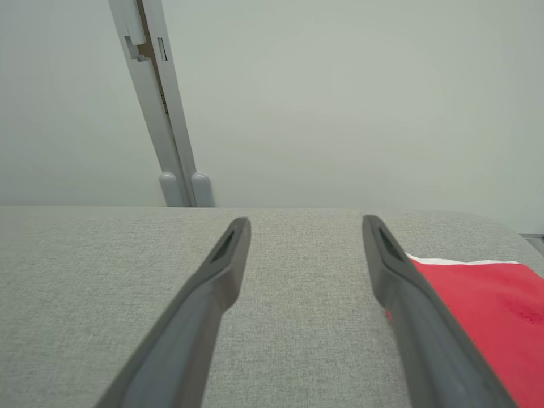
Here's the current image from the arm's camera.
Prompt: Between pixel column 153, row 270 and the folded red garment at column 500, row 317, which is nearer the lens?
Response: folded red garment at column 500, row 317

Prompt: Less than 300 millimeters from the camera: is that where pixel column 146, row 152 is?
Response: No.

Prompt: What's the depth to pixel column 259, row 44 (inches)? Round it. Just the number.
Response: 18

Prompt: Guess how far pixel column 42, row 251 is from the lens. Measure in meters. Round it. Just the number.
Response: 0.29

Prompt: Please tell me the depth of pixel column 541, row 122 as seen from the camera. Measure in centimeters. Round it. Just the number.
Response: 50

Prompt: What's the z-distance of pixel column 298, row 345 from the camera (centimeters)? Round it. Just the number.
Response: 21

